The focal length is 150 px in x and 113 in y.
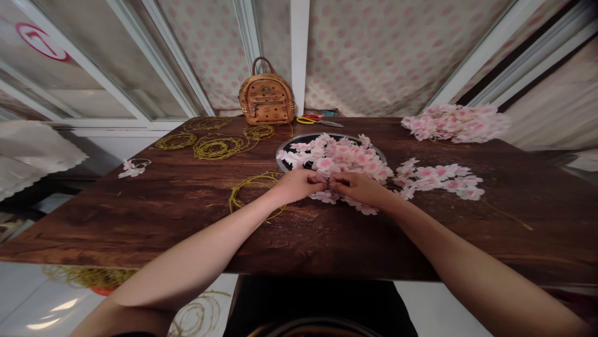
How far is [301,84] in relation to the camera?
559 mm

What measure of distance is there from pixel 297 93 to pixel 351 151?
17.09 inches

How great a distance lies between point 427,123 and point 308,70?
531 millimetres

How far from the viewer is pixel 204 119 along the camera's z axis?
0.653 m

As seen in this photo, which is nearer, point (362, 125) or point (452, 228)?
point (452, 228)

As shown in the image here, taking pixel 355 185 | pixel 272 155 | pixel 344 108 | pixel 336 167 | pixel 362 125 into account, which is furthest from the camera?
pixel 344 108

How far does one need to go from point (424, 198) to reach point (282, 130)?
1.604ft

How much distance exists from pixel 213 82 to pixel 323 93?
0.490 metres

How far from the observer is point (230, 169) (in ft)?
1.291

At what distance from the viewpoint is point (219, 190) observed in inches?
13.25

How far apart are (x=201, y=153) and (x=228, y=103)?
465 mm

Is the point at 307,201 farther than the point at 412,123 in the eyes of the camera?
No

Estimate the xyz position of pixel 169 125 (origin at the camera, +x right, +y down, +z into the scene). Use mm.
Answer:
(-666, -296, 791)

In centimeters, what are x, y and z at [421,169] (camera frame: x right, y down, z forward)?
(29.9, 1.0, 33.7)

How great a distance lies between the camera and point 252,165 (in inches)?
15.89

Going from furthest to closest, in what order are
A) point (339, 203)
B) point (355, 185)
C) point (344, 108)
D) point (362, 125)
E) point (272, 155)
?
point (344, 108)
point (362, 125)
point (272, 155)
point (339, 203)
point (355, 185)

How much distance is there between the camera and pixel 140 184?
0.360 m

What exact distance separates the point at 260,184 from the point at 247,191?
0.035 meters

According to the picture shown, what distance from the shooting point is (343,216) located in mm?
281

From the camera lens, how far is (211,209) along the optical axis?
299 mm

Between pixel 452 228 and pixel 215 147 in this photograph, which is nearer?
pixel 452 228

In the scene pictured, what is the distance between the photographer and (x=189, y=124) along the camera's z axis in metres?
0.614

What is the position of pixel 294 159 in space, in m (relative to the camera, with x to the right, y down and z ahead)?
(0.004, -0.024, 0.364)
